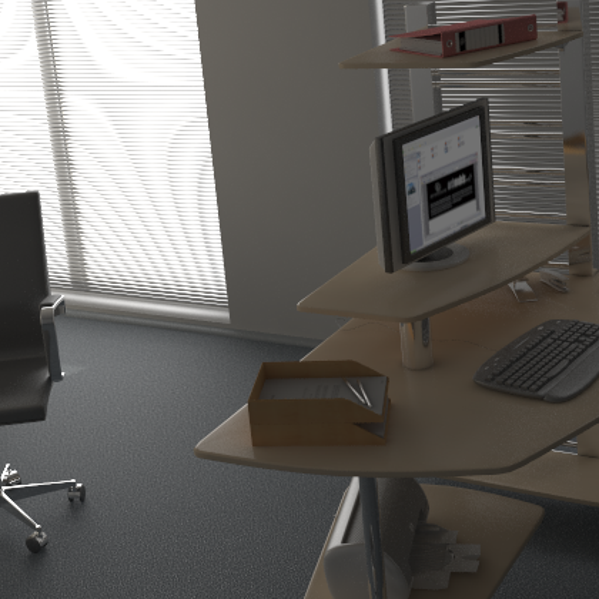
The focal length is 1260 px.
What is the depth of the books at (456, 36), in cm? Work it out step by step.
Endpoints: (392, 47), (537, 27)
Physical span ≈ 41.5 cm
Span in the image = √((537 - 392)² + (47 - 27)²) = 146 px
Distance from the camera = focal length · physical span / span in the image = 1260 · 41.5 / 146 = 358.2 cm
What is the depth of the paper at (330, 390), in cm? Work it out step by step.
Endpoints: (264, 382), (383, 396)
Physical span ≈ 28.5 cm
Span in the image = √((383 - 264)² + (396 - 382)²) = 120 px
Distance from the camera = focal length · physical span / span in the image = 1260 · 28.5 / 120 = 299.2 cm
